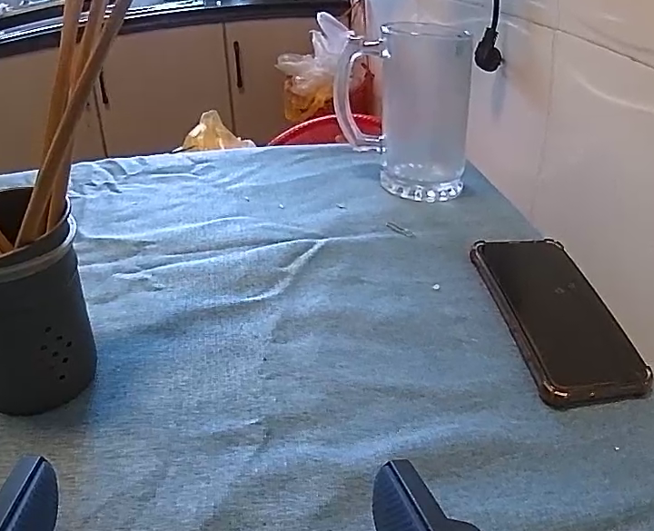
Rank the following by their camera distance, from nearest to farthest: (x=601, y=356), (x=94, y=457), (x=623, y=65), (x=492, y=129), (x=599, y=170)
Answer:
1. (x=94, y=457)
2. (x=601, y=356)
3. (x=623, y=65)
4. (x=599, y=170)
5. (x=492, y=129)

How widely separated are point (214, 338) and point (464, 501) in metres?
0.17

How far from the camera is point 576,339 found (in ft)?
1.05

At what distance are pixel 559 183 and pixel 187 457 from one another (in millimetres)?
518

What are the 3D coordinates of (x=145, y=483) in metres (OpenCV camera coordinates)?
(-0.080, 0.099, 0.230)

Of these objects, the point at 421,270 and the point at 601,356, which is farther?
the point at 421,270

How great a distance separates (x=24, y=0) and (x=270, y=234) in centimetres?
191.2

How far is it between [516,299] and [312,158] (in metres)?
0.29

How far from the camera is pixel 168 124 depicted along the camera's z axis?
4.783ft

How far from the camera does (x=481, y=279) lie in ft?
1.27

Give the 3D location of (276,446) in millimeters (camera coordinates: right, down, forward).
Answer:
(-22, 86, 255)

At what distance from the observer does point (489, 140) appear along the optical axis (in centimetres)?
75.5

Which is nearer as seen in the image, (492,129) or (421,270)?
(421,270)

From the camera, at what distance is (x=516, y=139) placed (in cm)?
68.0

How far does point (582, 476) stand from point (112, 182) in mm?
472

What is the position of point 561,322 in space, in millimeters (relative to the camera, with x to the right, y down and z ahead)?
(152, 33, 334)

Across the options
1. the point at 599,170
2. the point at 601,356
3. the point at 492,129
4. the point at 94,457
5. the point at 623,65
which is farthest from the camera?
the point at 492,129

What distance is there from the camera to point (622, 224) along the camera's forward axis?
0.49 m

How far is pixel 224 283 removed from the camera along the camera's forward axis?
370 mm

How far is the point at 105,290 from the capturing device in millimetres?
359

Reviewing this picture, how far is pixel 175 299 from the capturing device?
0.35 meters

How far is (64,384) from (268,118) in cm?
132.5

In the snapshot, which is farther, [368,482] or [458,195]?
[458,195]
